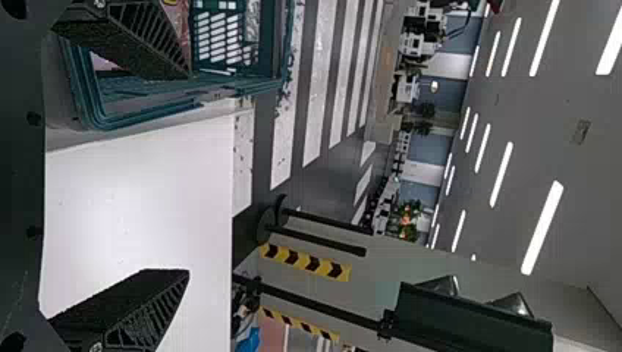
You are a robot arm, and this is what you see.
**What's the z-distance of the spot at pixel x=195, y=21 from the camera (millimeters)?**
456 millimeters

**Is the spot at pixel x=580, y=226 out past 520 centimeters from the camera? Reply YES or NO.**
NO

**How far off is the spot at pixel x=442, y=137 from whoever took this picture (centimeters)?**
1430.3 centimeters

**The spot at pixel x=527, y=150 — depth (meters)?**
4.764 meters

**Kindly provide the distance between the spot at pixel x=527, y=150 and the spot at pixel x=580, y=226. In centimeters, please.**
214.4 centimeters

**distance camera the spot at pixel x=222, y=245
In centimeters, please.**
68.3 centimeters

